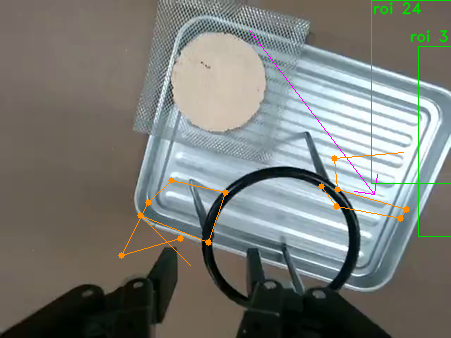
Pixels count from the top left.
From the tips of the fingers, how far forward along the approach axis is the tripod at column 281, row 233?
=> Roughly 11.1 cm.
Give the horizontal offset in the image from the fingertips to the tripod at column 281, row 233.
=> I'd say 6.0 cm to the right.
